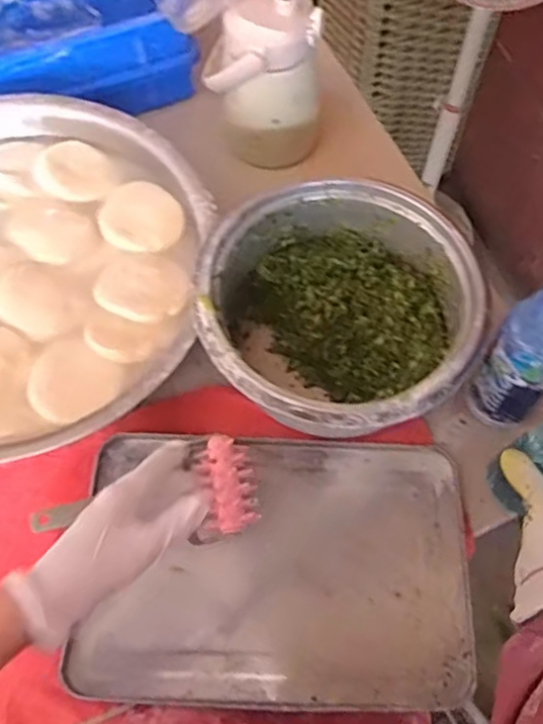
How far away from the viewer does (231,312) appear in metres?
0.658

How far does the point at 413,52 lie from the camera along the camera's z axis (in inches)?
51.96

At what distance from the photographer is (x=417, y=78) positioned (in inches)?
54.29

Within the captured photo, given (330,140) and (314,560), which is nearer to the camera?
(314,560)

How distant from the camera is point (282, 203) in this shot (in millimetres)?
620

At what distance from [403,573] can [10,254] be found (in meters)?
0.476

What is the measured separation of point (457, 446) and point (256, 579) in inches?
9.23

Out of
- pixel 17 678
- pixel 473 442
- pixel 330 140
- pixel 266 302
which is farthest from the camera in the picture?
pixel 330 140

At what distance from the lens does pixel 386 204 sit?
613 millimetres

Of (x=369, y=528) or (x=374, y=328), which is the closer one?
(x=369, y=528)

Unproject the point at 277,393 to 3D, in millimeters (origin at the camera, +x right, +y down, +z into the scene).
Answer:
(5, 25, 505)

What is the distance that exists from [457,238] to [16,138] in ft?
1.499

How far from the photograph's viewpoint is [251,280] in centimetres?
66.7

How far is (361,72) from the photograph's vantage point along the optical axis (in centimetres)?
134.9

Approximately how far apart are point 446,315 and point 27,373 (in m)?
0.393

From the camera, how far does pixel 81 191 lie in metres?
0.666

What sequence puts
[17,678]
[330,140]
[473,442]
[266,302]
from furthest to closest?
[330,140] > [266,302] > [473,442] > [17,678]

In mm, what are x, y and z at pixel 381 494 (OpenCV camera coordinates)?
(105, 127, 596)

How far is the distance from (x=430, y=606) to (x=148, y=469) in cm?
27.5

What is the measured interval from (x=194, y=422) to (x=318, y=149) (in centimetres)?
37.6

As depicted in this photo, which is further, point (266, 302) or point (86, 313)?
point (266, 302)

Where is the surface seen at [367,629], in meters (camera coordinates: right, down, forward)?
(0.084, 0.234, 0.539)

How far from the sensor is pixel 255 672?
53.0 centimetres
